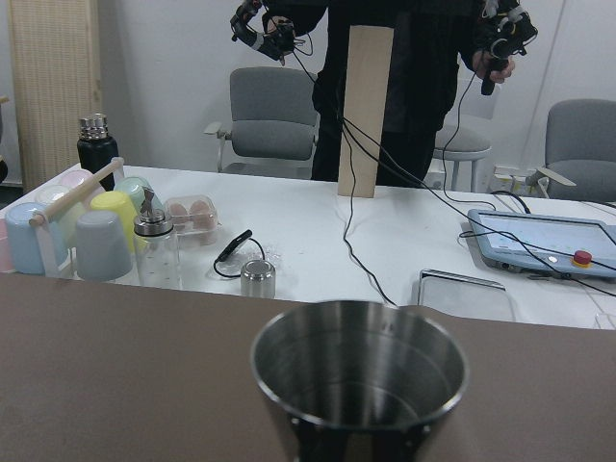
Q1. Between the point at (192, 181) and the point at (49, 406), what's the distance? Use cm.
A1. 88.4

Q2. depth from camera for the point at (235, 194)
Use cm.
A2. 112.4

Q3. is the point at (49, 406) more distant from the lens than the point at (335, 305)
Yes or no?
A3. yes

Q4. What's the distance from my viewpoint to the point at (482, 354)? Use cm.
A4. 44.7

